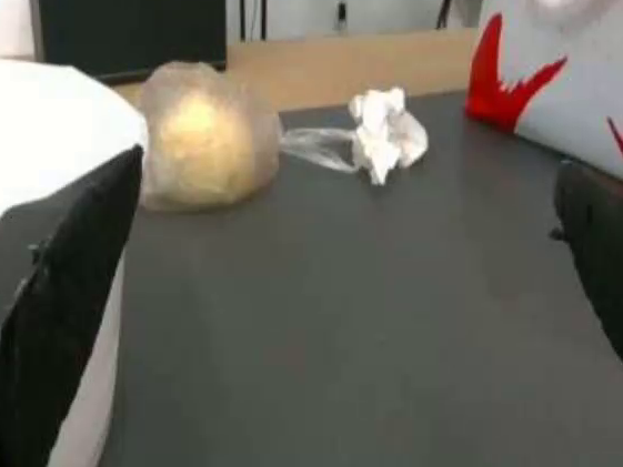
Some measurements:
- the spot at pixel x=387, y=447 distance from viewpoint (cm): 22.2
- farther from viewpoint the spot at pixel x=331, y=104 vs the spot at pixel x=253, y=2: spot at pixel x=253, y=2
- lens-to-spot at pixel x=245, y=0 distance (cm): 275.2
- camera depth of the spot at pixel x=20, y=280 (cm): 8.2
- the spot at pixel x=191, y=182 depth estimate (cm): 34.2
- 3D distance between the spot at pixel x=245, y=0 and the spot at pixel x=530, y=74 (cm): 249.3
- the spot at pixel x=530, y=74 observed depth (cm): 45.6
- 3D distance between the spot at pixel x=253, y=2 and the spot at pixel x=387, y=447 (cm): 279.9
